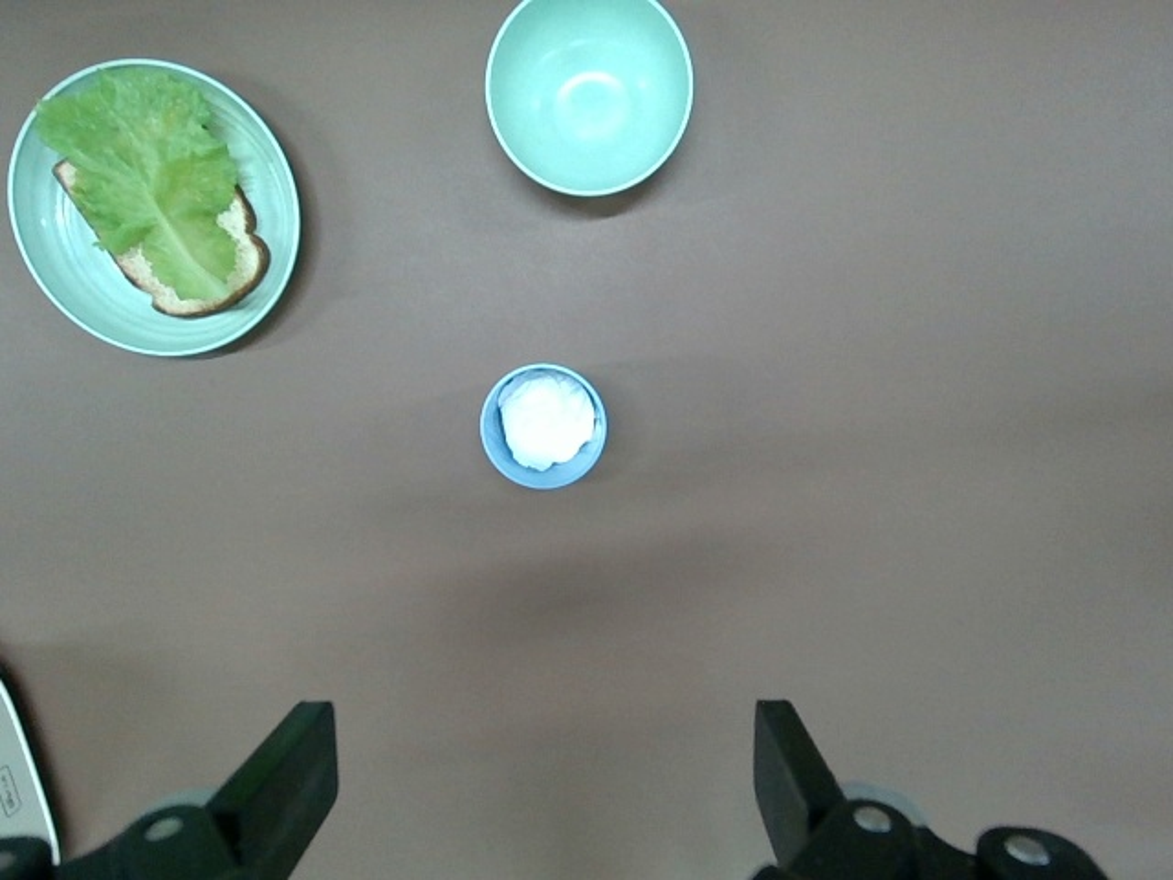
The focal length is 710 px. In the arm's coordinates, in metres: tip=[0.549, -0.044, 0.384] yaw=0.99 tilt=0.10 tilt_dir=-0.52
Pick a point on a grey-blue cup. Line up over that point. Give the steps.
Grey-blue cup: at (559, 475)
Spot straight below the gripper: (574, 439)
Offset right in the picture ≈ -0.012 m
Offset up in the picture ≈ -0.024 m
Picture right, in the arm's axes = (cos(yaw), sin(yaw)) = (cos(0.99), sin(0.99)) = (0.549, 0.836)
Picture up, in the arm's axes = (-sin(yaw), cos(yaw)) = (-0.836, 0.549)
Move = offset right × picture right + offset up × picture up = -0.012 × (0.549, 0.836) + (-0.024) × (-0.836, 0.549) = (0.013, -0.023) m
New position = tip + move = (0.549, -0.044) + (0.013, -0.023) = (0.562, -0.067) m
Distance to move = √(0.013² + (-0.023)²) = 0.026 m
Lined up already (within 0.02 m)? 0.026 ≥ 0.02, so no
